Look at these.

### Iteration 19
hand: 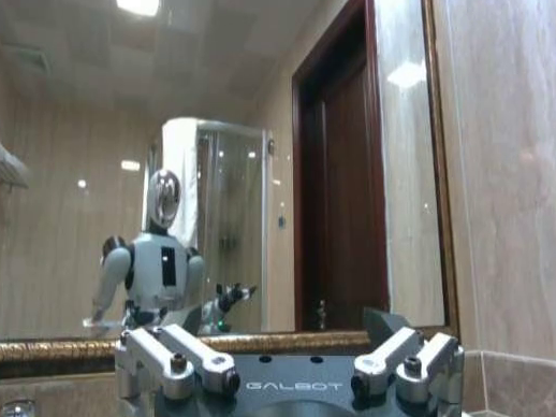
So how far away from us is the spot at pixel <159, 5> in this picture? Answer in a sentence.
As far as I can tell, the spot at pixel <159, 5> is 85.2 cm from the camera.


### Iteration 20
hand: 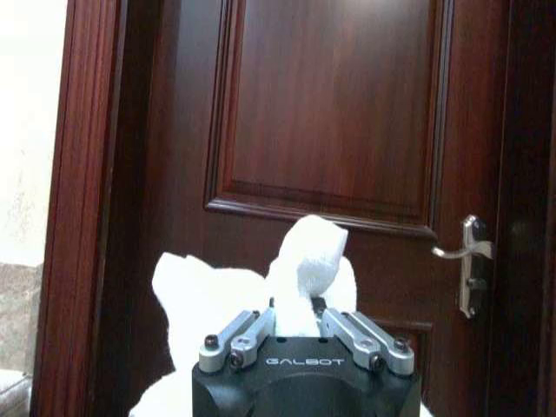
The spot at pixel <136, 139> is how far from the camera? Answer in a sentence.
Along the camera's viewing axis, the spot at pixel <136, 139> is 47.0 cm out.

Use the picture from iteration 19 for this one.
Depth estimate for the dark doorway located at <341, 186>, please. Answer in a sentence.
From where the picture was taken, the dark doorway located at <341, 186> is about 167.2 cm away.

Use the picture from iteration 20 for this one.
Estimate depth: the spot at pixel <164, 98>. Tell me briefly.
The depth of the spot at pixel <164, 98> is 51.9 cm.

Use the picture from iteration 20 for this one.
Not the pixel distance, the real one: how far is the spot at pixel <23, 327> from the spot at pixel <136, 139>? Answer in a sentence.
As the crow flies, the spot at pixel <23, 327> to the spot at pixel <136, 139> is 25.8 cm.

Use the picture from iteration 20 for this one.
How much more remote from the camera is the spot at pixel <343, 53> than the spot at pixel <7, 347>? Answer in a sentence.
Along the depth axis, the spot at pixel <343, 53> lies beyond the spot at pixel <7, 347> by 14.5 cm.

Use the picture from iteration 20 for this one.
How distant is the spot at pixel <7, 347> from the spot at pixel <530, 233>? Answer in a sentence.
Going straight from the spot at pixel <530, 233> to the spot at pixel <7, 347> covers 82.9 cm.

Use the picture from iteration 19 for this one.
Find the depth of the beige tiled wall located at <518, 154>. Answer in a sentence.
The estimated depth of the beige tiled wall located at <518, 154> from the camera is 93.3 cm.

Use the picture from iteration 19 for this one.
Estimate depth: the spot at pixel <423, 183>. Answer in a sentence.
The depth at the spot at pixel <423, 183> is 119.8 cm.

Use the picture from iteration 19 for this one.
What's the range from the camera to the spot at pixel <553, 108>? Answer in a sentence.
The spot at pixel <553, 108> appears at a camera distance of 86.8 cm.

